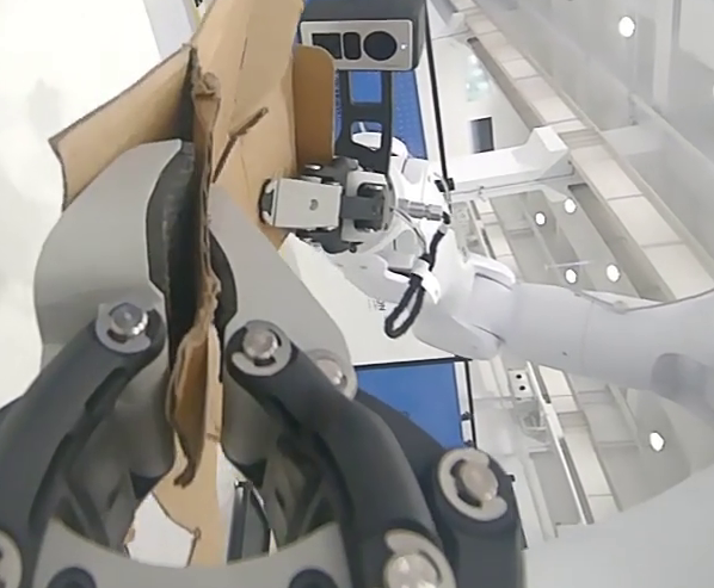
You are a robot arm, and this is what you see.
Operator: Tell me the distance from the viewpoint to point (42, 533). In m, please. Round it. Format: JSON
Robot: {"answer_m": 0.06}
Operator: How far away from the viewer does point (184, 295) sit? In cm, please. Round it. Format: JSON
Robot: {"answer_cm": 12}
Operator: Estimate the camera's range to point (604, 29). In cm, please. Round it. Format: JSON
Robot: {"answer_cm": 600}
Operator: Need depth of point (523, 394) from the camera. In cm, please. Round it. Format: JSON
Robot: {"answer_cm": 580}
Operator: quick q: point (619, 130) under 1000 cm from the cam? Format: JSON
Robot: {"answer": true}
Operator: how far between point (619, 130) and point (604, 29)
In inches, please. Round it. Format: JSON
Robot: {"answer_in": 40}
